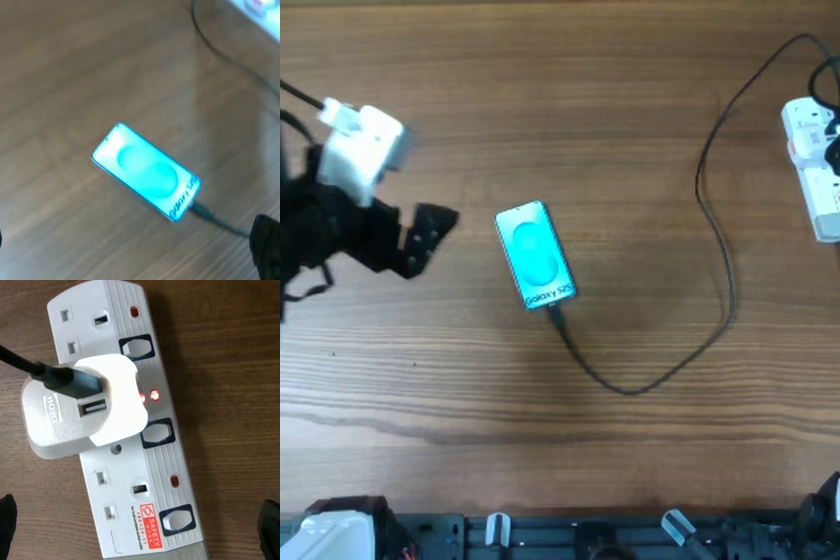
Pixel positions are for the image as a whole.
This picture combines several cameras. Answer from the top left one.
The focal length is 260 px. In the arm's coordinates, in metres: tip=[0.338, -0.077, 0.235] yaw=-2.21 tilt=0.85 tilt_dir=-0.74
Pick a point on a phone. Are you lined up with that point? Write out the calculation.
Phone: pixel (147, 172)
Where the gripper would land if lowered vertically: (104, 237)
Offset right in the image ≈ 0.054 m
Offset up in the image ≈ 0.084 m
Image right, in the arm's axes = (cos(yaw), sin(yaw)) = (cos(-2.21), sin(-2.21)) = (-0.597, -0.803)
Image up, in the arm's axes = (-sin(yaw), cos(yaw)) = (0.803, -0.597)
Move = offset right · image right + offset up · image up = 0.054 · (-0.597, -0.803) + 0.084 · (0.803, -0.597) = (0.035, -0.094) m
Target = tip + move = (0.338, -0.077) + (0.035, -0.094) = (0.373, -0.171) m
Length of the move = √(0.035² + (-0.094)²) = 0.100 m
Lined up (within 0.02 m)? 0.100 ≥ 0.02, so no
